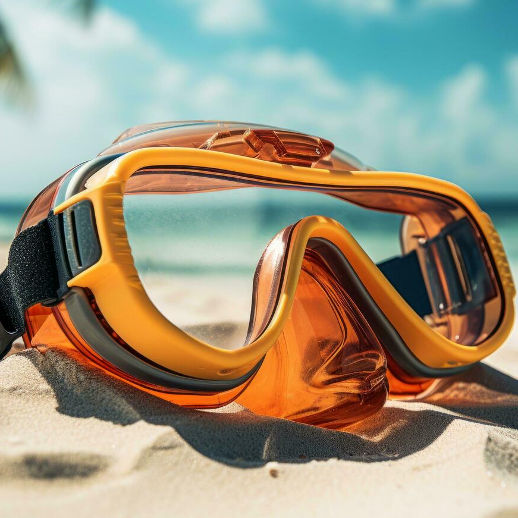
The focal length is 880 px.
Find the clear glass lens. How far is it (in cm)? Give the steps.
Position in the image: (229, 248)
Edge pixels: (137, 269), (402, 216)
Size in the image = √((402 - 137)² + (269 - 216)²) = 270 px
Physical size ≈ 10.2 cm
Depth = focal length × physical size / size in the image = 880 × 10.2 / 270 = 33.2 cm
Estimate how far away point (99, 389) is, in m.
0.27
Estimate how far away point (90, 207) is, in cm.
26.2
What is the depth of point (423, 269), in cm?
40.4
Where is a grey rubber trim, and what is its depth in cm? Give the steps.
Position in the image: (132, 360)
Edge pixels: (65, 303), (227, 390)
Size in the image = √((227 - 65)² + (390 - 303)²) = 184 px
Physical size ≈ 5.6 cm
Depth = focal length × physical size / size in the image = 880 × 5.6 / 184 = 26.8 cm
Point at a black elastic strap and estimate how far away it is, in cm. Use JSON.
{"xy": [15, 291], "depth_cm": 27.8}
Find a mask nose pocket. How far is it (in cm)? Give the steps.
Position in the image: (322, 354)
Edge pixels: (314, 424), (330, 244)
Size in the image = √((330 - 314)² + (424 - 244)²) = 181 px
Physical size ≈ 6.6 cm
Depth = focal length × physical size / size in the image = 880 × 6.6 / 181 = 32.1 cm
